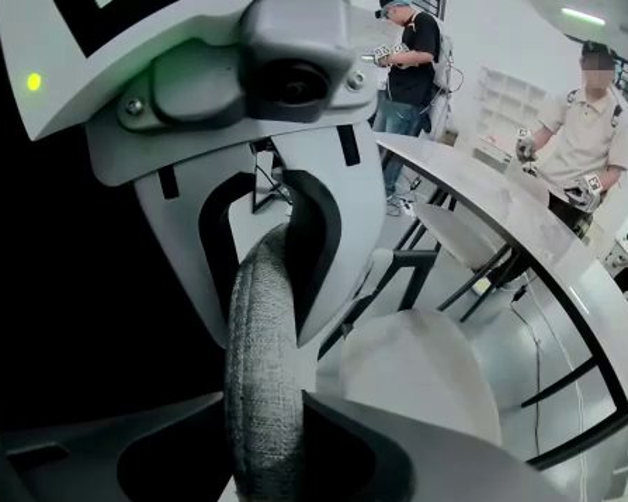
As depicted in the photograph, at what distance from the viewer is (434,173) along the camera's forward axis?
52.6cm

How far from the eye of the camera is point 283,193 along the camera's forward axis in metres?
1.84

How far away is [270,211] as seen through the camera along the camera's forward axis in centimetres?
165.1

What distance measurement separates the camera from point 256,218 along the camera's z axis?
5.090 ft
